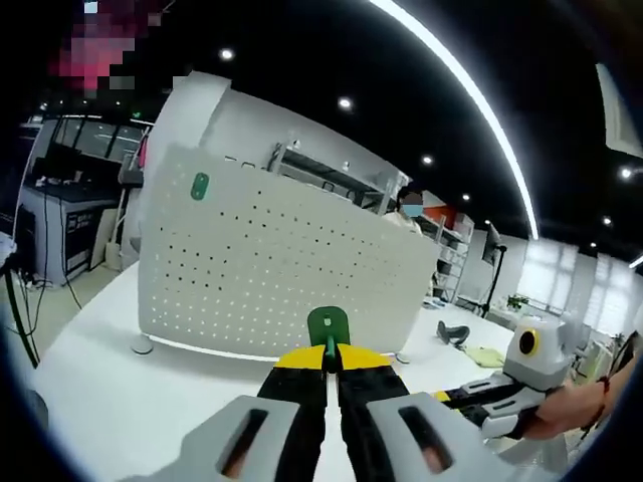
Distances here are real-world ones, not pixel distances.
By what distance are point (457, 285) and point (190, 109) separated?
5801 millimetres

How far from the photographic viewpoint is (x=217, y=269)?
1.094ft

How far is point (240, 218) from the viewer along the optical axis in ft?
1.10

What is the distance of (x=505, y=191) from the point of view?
2.99m

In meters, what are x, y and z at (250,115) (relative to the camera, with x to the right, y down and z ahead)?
(-1.036, -1.762, 2.350)

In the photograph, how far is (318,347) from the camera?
10.8cm

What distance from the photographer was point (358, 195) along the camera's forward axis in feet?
10.69

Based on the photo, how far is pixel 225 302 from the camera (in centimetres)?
35.0

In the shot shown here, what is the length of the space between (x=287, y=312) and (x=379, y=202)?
3.18m

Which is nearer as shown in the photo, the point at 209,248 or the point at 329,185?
the point at 209,248

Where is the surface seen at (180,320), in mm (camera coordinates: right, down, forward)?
(-279, 142, 314)

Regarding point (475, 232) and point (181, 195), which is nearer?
point (181, 195)

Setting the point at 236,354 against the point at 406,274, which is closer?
the point at 236,354

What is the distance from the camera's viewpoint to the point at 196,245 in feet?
1.02

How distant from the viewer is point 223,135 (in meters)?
2.25

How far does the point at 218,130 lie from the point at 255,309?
2763mm

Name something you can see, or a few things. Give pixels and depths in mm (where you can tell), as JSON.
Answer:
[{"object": "dark mouse", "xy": [453, 332], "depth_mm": 819}, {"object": "white table", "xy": [111, 402]}, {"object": "pegboard", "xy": [281, 271], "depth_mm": 385}, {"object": "green hook", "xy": [328, 325], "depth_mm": 125}]

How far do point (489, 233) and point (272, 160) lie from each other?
2.64 metres
